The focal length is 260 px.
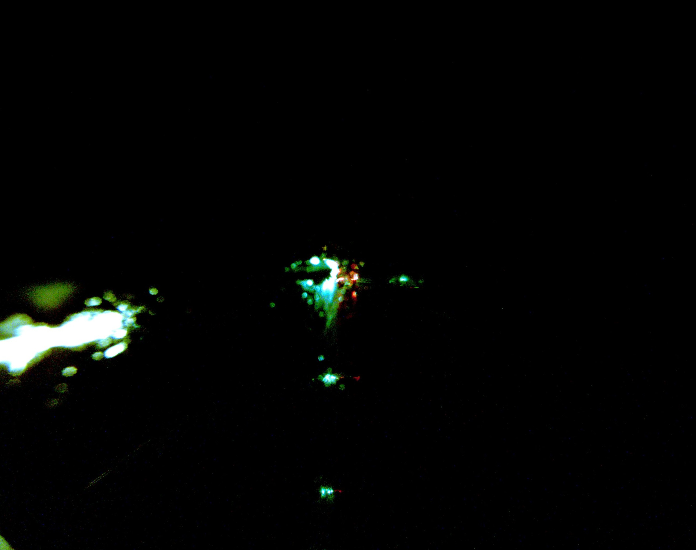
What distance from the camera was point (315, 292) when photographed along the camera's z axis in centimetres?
5268

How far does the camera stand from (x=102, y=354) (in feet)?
9.76

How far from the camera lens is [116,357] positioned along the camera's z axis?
302 centimetres

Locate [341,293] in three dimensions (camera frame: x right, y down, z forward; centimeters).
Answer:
(-108, 185, 2445)

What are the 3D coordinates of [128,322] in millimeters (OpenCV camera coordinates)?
(-2916, 627, 3384)

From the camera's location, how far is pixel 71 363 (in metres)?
2.97

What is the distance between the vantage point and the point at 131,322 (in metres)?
3.38

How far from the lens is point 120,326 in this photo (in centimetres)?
332

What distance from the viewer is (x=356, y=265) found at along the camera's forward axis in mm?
53349

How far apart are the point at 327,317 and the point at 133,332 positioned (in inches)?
265

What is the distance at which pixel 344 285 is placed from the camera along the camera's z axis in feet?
80.2

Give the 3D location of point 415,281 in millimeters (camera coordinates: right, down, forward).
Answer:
(6229, 789, 25927)

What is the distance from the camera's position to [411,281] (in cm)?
2582

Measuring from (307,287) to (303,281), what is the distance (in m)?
1.45
